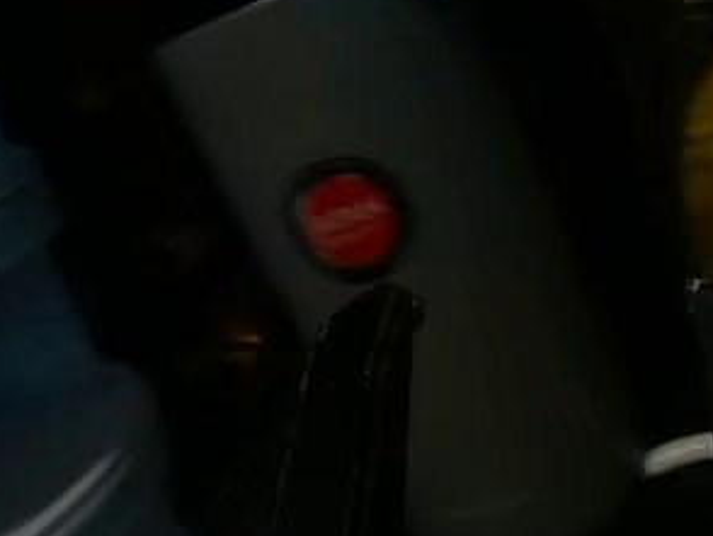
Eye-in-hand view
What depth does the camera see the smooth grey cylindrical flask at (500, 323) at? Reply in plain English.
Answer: I'd estimate 365 mm.
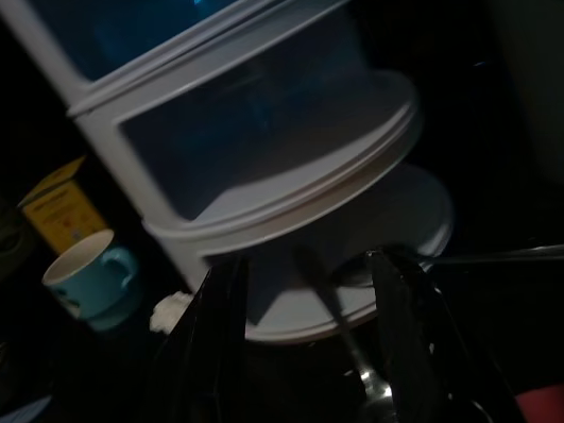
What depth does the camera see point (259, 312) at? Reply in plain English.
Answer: I'd estimate 331 mm.
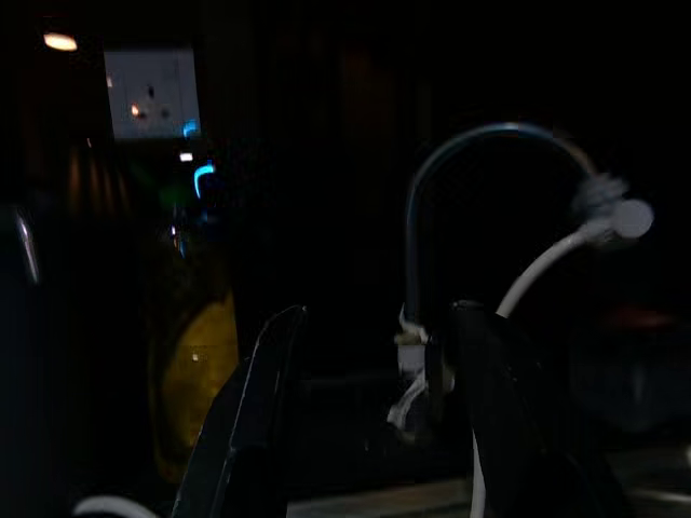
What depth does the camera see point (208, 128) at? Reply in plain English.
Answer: I'd estimate 422 mm.
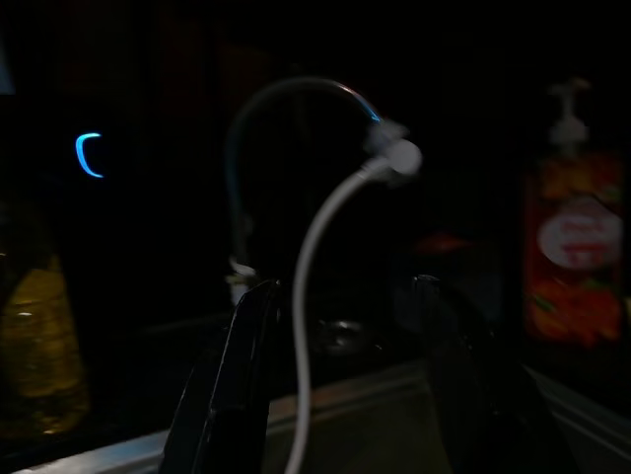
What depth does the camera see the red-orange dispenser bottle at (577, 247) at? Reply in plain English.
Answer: I'd estimate 410 mm.
